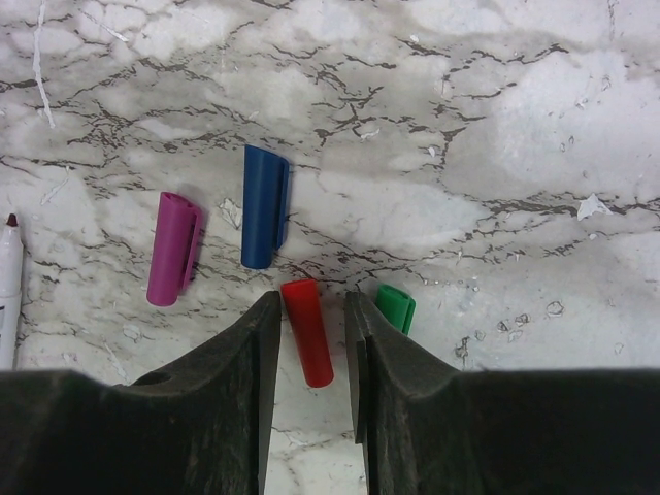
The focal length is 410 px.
Question: Along the image's horizontal, which way should someone push the purple cap @ [179, 217] to move it toward the red cap @ [301, 294], left or right?
[A] right
[B] left
Answer: [A]

Question: Working rightmost-first in the camera view, which should be grasped before the other, the purple cap @ [179, 217] or the red cap @ [301, 294]?
[A] the red cap
[B] the purple cap
Answer: [A]

